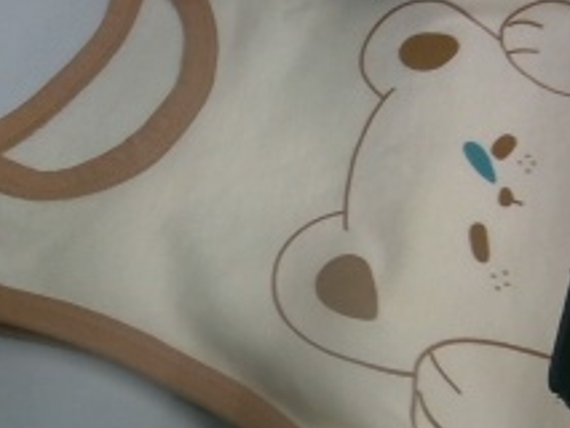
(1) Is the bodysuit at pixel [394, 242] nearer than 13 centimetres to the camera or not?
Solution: no
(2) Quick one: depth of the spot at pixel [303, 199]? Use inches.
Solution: The camera is 8 inches from the spot at pixel [303, 199].
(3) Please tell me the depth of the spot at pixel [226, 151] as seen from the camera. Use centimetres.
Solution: Estimated at 20 centimetres.
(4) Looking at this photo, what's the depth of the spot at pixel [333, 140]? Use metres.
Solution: The depth is 0.21 metres.
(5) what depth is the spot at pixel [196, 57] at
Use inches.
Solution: Around 9 inches.
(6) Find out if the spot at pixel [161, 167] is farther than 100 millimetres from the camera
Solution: yes
